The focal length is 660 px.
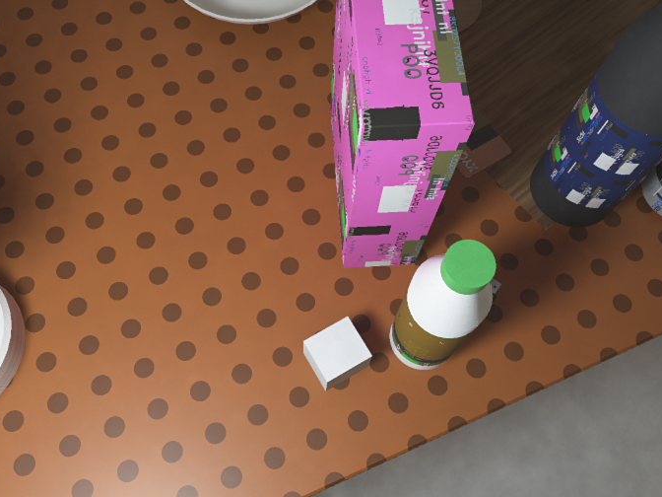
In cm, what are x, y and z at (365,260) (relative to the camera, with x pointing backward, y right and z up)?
(-55.2, 2.9, -1.0)

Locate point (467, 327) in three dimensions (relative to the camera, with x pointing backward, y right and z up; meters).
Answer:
(-0.424, 0.087, -0.051)

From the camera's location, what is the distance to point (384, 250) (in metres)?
0.53

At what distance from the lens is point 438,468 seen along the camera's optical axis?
1.20 meters

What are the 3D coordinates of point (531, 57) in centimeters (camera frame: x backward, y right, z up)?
(-65.5, 19.7, 18.7)

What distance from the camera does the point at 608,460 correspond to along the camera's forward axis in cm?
121.7

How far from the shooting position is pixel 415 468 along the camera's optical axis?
3.931 ft

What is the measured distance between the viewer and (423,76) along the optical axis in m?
0.38

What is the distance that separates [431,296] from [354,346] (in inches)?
4.23

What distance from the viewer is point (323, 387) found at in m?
0.52

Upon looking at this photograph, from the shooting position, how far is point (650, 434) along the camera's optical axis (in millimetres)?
1237

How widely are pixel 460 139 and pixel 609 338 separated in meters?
0.27

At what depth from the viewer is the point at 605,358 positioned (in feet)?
1.79

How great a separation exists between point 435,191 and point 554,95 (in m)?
0.27

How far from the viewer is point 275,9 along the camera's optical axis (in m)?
0.66
